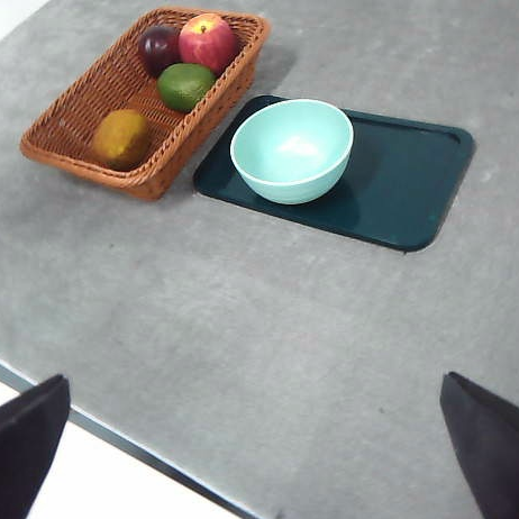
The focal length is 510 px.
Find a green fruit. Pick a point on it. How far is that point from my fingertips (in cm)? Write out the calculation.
Where the fingertips would meet: at (258, 389), depth ≈ 12.3 cm
Green fruit: at (184, 87), depth ≈ 58.3 cm
Ahead = object depth - fingertip depth = 58.3 - 12.3 = 46.0 cm
Right of the fingertips ≈ -8.2 cm
Down from the fingertips ≈ -23.8 cm
Straight-line distance = √(ahead² + right² + down²) = √(46.0² + (-8.2)² + (-23.8)²) = 52.4 cm
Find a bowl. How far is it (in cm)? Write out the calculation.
Position in the image: (293, 151)
Edges: (232, 135), (347, 164)
Size in pixels = √((347 - 232)² + (164 - 135)²) = 119 px
Real size ≈ 12.2 cm
Distance = focal length · real size / size in pixels = 510 · 12.2 / 119 = 52.3 cm
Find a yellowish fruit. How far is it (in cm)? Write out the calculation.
Position in the image: (123, 136)
Edges: (92, 139), (149, 139)
Size in pixels = 149 - 92 = 57 px
Real size ≈ 6.3 cm
Distance = focal length · real size / size in pixels = 510 · 6.3 / 57 = 56.4 cm
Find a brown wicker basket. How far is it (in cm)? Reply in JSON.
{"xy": [78, 140], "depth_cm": 61.7}
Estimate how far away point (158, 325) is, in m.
0.470
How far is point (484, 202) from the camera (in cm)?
47.4
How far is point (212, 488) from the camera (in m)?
0.379
